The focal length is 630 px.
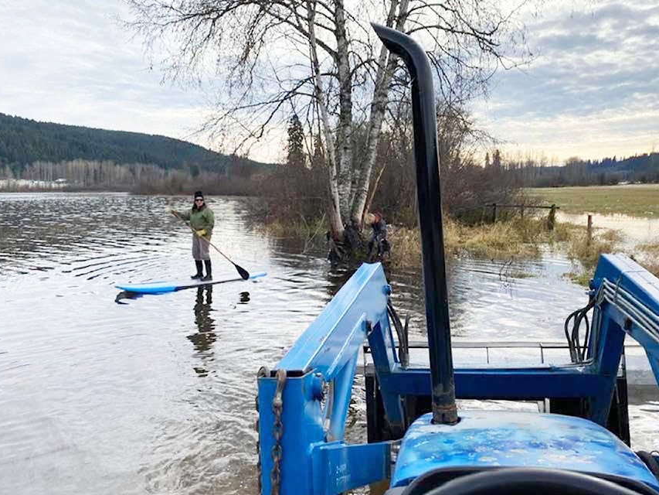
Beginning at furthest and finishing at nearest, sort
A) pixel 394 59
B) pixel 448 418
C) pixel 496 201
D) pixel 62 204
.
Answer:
pixel 62 204 → pixel 496 201 → pixel 394 59 → pixel 448 418

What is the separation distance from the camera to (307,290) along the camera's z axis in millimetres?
12320

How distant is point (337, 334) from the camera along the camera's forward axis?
2336 mm

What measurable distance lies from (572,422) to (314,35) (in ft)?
46.1

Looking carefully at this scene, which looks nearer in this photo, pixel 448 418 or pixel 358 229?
pixel 448 418

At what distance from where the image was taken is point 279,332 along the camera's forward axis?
871 cm

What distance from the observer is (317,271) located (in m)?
15.1

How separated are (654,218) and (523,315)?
33141 millimetres

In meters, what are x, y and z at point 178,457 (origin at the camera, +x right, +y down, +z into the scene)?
(-1.17, 1.63, 4.90)

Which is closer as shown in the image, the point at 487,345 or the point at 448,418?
the point at 448,418

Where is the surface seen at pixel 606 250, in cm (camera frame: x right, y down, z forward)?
(761, 10, 1714)

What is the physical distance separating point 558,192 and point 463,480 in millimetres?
80298

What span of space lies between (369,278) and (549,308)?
8.22 m

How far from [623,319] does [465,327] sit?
21.2 ft

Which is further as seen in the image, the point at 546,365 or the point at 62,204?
the point at 62,204

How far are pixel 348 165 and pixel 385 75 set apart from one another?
2.49 m

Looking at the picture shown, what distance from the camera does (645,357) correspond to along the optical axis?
18.5 feet

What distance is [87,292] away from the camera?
1207cm

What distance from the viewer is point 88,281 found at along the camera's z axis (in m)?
13.4

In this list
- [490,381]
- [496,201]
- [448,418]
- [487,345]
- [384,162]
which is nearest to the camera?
[448,418]

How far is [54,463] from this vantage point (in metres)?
4.88

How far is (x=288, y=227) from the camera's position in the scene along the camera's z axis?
1125 inches

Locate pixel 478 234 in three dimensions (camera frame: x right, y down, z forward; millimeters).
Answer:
(5269, -451, 22083)
